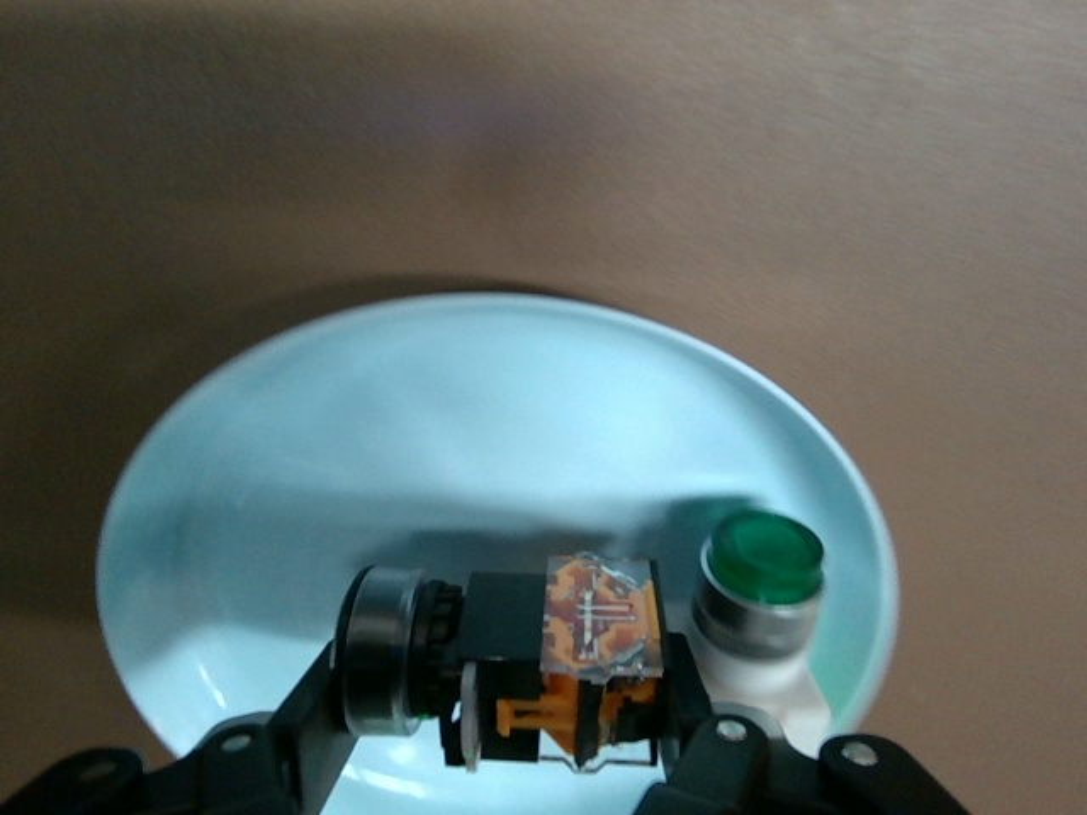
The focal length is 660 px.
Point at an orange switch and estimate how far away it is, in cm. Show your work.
Pixel: (580, 654)
Edges: (560, 746), (627, 561)
Apparent size = √((627 - 560)² + (746 - 561)²) = 197 px
Actual size ≈ 4.0 cm
Depth = focal length × actual size / apparent size = 660 × 4.0 / 197 = 13.4 cm
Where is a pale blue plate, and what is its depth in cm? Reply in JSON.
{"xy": [427, 423], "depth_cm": 14.6}
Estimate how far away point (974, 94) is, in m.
0.119
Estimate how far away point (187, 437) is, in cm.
13.6
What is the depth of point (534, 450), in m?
0.150
